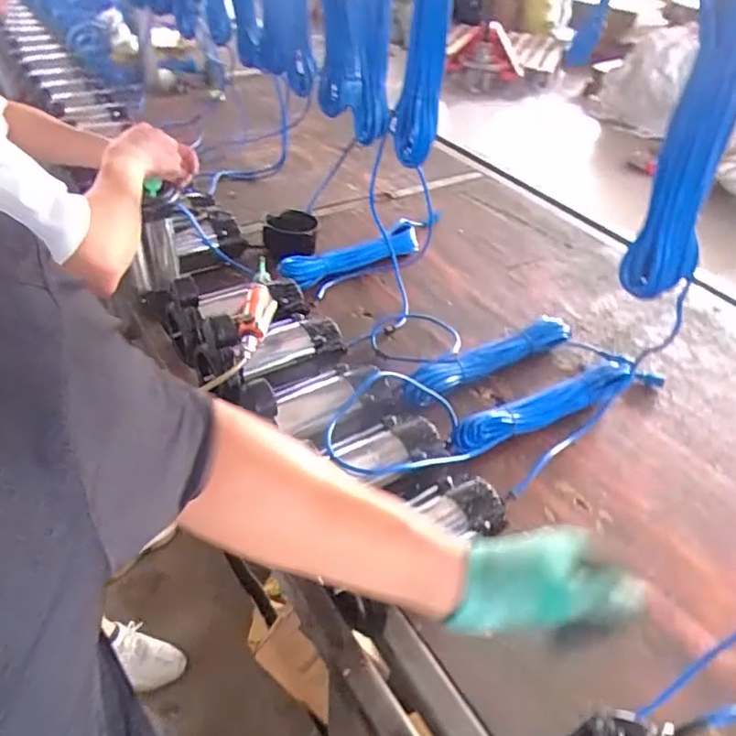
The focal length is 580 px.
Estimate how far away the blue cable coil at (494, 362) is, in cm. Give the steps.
Edges: (405, 393), (564, 322)
Actual size ≈ 31.0 cm
Apparent size = √((564 - 405)² + (393 - 322)²) = 174 px
Distance from the camera = focal length × actual size / apparent size = 580 × 31.0 / 174 = 103.3 cm
